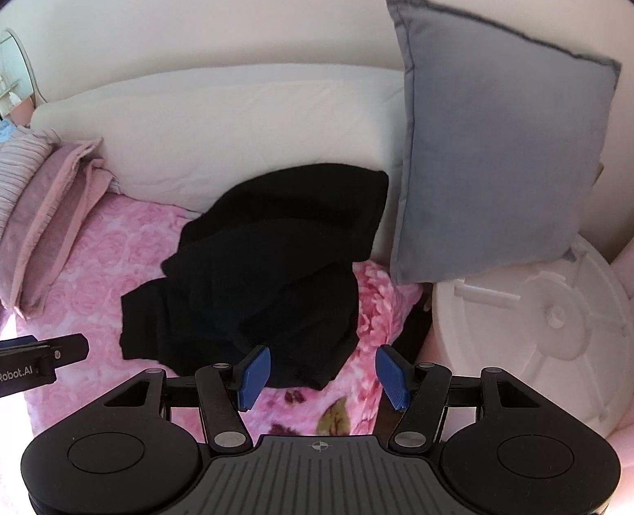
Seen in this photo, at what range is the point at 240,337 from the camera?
34.6cm

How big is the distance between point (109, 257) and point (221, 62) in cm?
49.9

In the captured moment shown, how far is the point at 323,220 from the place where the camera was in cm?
39.9

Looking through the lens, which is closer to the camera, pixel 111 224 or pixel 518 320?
pixel 518 320

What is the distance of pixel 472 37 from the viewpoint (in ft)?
0.764

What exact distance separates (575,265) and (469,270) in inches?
11.65

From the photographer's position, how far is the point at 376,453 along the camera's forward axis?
0.167 ft

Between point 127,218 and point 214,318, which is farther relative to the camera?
point 127,218

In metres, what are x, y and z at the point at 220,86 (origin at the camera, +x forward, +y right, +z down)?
(0.458, -0.167, -0.302)

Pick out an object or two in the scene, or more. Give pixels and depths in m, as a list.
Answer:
- grey cushion (496, 158): 0.315 m

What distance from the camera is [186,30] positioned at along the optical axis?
1.652ft

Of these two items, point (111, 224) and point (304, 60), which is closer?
point (304, 60)

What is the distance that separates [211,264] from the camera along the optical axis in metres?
0.373

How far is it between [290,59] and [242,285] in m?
0.451

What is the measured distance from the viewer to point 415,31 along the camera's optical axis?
0.247 m

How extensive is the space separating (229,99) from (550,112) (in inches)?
18.81

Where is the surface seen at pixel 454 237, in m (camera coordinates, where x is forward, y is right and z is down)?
(0.393, 0.189, -0.030)

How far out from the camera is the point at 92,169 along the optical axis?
620 mm
